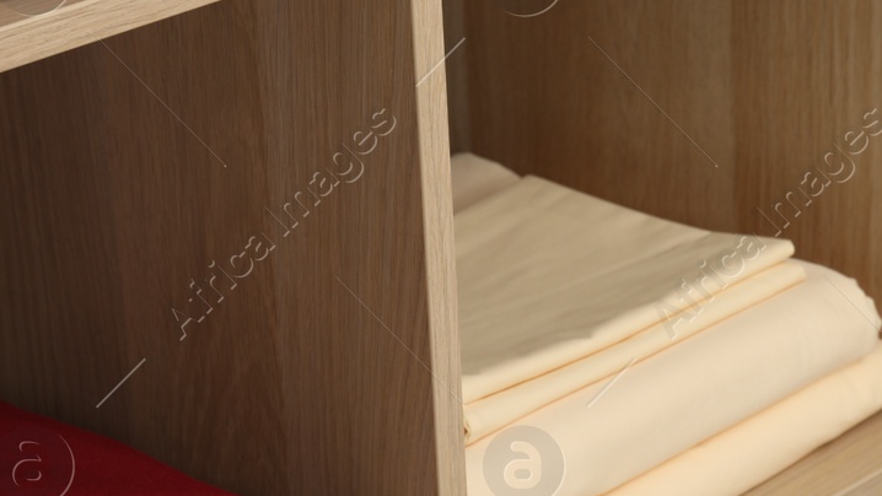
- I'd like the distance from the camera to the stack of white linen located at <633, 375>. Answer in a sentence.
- In camera coordinates, the stack of white linen located at <633, 375> has a depth of 1.66 m.
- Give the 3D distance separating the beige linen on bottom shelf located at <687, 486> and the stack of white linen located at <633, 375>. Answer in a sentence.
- Going straight from the beige linen on bottom shelf located at <687, 486> to the stack of white linen located at <633, 375> covers 0.07 m.
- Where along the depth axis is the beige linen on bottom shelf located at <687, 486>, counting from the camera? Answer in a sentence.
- The estimated depth of the beige linen on bottom shelf located at <687, 486> from the camera is 1.67 m.
